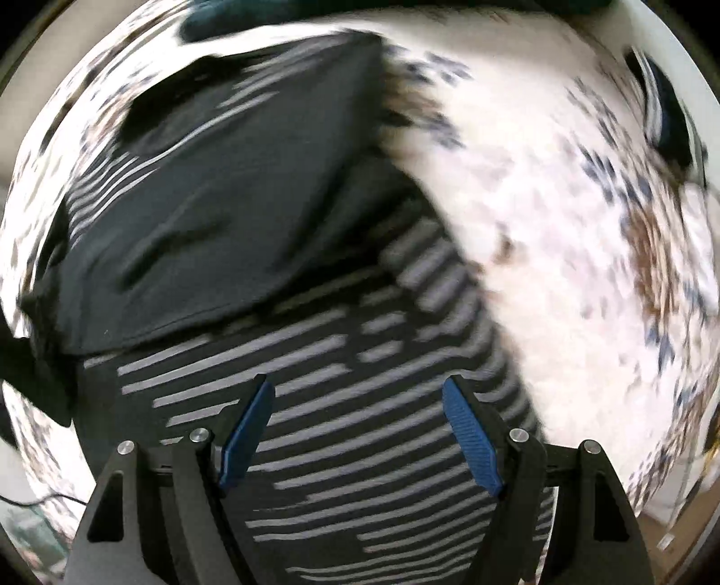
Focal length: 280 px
I'd like to know the distance between the spot at pixel [258, 92] and the spot at pixel [573, 301]. In cm, please. Number only.
35.4
Camera-to-spot at pixel [430, 84] range? In cm, please. Number only.
20.0
Work out how far the spot at pixel [555, 138] is from the spot at pixel [492, 288]. In cm, please. Number only.
18.8
How far would I have to move to get from the spot at pixel [568, 171] to the spot at pixel [430, 84] in a straight line? In cm, please. Number only.
16.0
From where this photo was taken, how far away is the spot at pixel [573, 301]? In cm, please. Number only.
18.9
Quick one: depth of the spot at pixel [492, 288]? In cm, please. Number only.
19.4
Tell me the distance from the camera to the spot at pixel [568, 171]. In cm, please. Number only.
19.5
